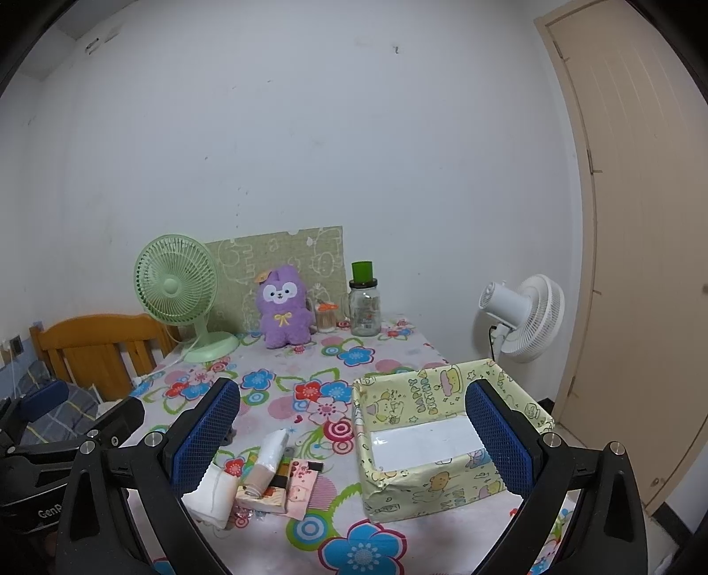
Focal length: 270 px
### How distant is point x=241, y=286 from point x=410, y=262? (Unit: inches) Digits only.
20.2

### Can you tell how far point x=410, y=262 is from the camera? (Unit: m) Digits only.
0.814

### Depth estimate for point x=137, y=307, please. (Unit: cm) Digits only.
70.8

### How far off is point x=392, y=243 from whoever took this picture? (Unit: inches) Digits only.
31.1

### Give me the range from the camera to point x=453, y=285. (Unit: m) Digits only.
0.855

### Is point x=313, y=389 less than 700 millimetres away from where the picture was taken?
yes

